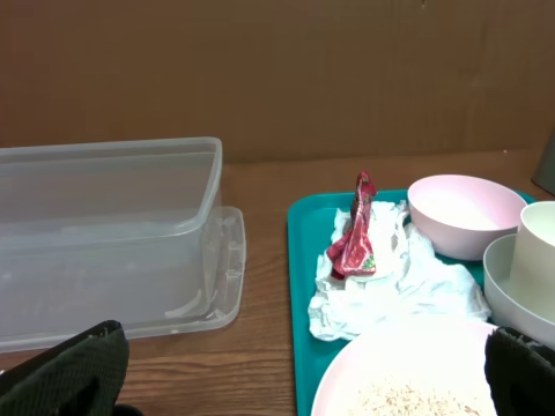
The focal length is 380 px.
the napkins at (389, 277) range from camera: 32.4cm
estimated 3D distance, pixel (386, 376) to pixel (38, 318): 27.2cm
proximity winner the plate at (400, 376) vs pixel (32, 387): Pixel (32, 387)
camera-to-pixel (451, 27) distance: 51.9cm
